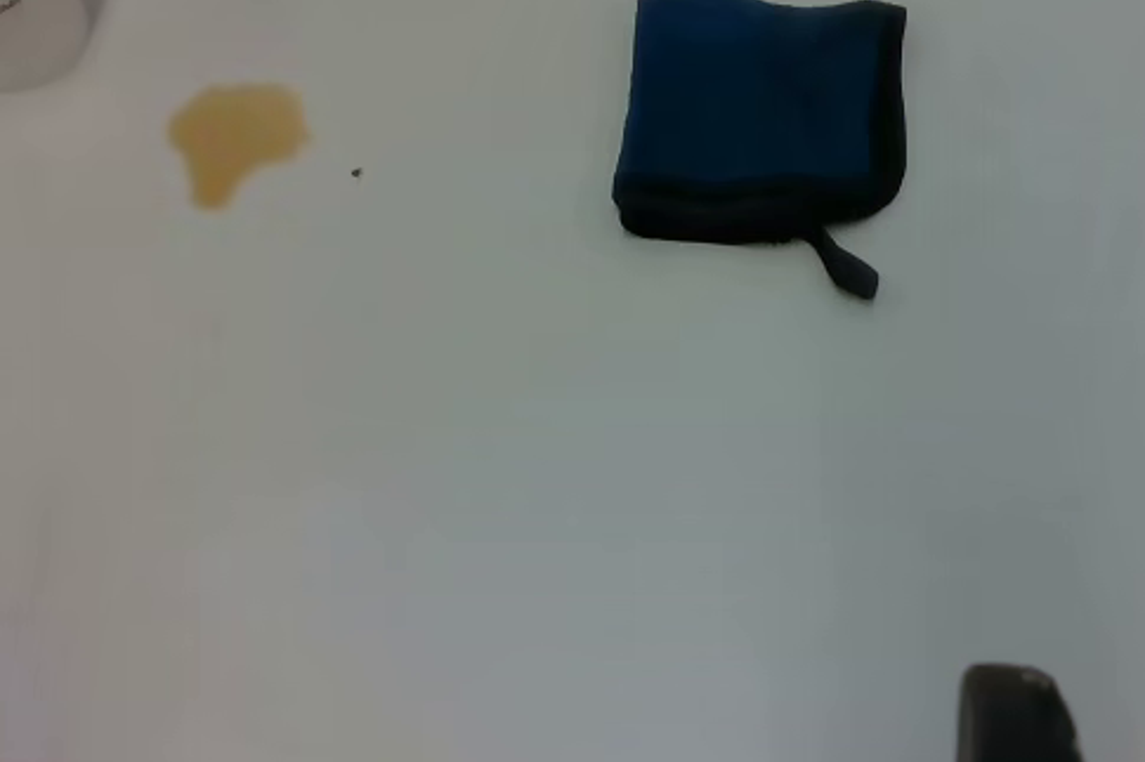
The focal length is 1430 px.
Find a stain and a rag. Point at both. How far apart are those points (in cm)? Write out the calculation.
Stain: pixel (232, 142), depth: about 58.2 cm
Rag: pixel (756, 142), depth: about 55.9 cm
Gap in the image plane: about 21.1 cm
Depth gap = 58.2 - 55.9 = 2.3 cm
Straight-line distance = sqrt(gap in the image plane^2 + depth gap^2) = sqrt(21.1^2 + 2.3^2) = 21.2 cm
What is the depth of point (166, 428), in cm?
52.0
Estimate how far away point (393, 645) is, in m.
0.479
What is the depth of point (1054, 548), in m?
0.491
